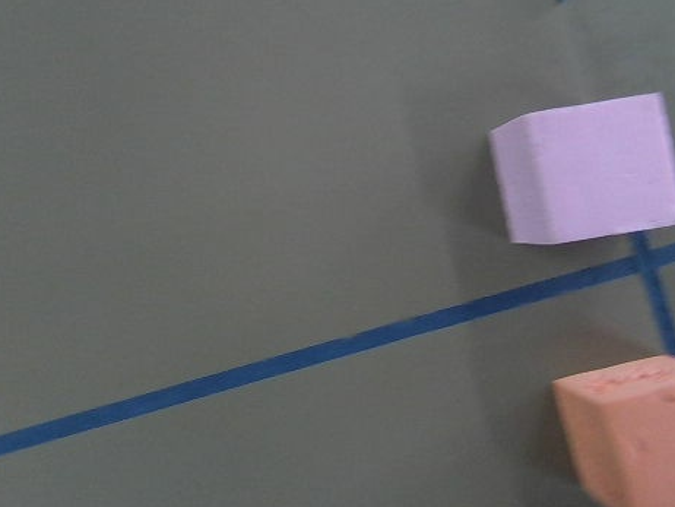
At what distance from the camera does the point at column 292, row 97 appear? I need it in centimeters. Format: JSON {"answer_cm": 36.8}
Find the distance between the point at column 62, row 103 and the camera. I need it in centimeters. Format: JSON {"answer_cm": 36.3}
What's the distance from my viewpoint to the point at column 149, row 389? I need it in centimeters. Format: JSON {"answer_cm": 36.7}
